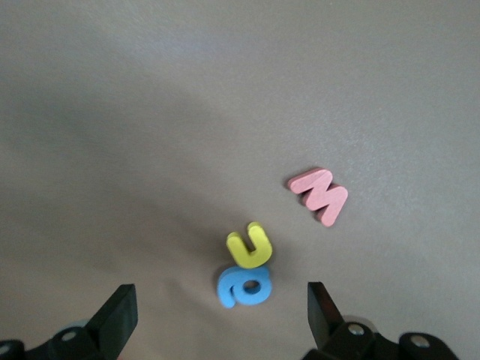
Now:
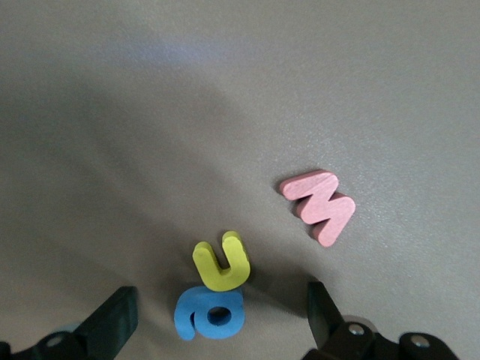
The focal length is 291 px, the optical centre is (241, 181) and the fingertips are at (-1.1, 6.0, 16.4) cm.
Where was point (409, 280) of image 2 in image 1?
[399, 245]
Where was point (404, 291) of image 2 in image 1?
[396, 255]
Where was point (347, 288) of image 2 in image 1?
[349, 257]
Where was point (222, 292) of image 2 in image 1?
[252, 269]
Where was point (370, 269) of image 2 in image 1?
[366, 240]
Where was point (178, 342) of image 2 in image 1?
[222, 310]
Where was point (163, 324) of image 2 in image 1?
[209, 297]
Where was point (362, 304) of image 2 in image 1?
[363, 268]
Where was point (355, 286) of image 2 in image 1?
[355, 254]
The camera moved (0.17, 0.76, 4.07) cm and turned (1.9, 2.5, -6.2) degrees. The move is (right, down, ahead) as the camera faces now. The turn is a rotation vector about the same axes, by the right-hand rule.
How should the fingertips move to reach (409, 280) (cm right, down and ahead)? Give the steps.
In image 1: (399, 245)
Lens distortion: small
Corrected for the turn = (399, 245) rotated by (-1.9, -2.5, 6.2) degrees = (376, 270)
Disparity in x = 376 - 409 = -33 px
Pixels from centre = 376 - 241 = 135 px
Depth = (focal length × move right - pixels from centre × move ahead) / disparity = (291 × 0.17 - 135 × 4.07) / (-33) = (49.47 - 549.45) / (-33) = -499.98 / (-33) = 15.2 cm
Right of the camera = (x - centre x) × depth / focal length = (409 - 241) × 15.2 / 291 = 8.8 cm
Down from the camera = (y - centre y) × depth / focal length = (280 - 181) × 15.2 / 291 = 5.2 cm
Offset = (right, down, depth) - fingertips = (8.8, 5.2, 15.2) - (-1.1, 6.0, 16.4) = (9.9, -0.8, -1.2) cm
Is that point where the fingertips would close? no
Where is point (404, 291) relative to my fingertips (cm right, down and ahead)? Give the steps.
In image 1: (396, 255)
Lens distortion: small
Corrected for the turn = (396, 255) rotated by (-1.9, -2.5, 6.2) degrees = (372, 279)
Disparity in x = 372 - 404 = -32 px
Pixels from centre = 372 - 241 = 131 px
Depth = (focal length × move right - pixels from centre × move ahead) / disparity = (291 × 0.17 - 131 × 4.07) / (-32) = (49.47 - 533.17) / (-32) = -483.7 / (-32) = 15.1 cm
Right of the camera ≈ 8.6 cm
Down from the camera ≈ 5.8 cm
Offset = (right, down, depth) - fingertips = (8.6, 5.8, 15.1) - (-1.1, 6.0, 16.4) = (9.7, -0.2, -1.3) cm
Is that point where the fingertips would close? no
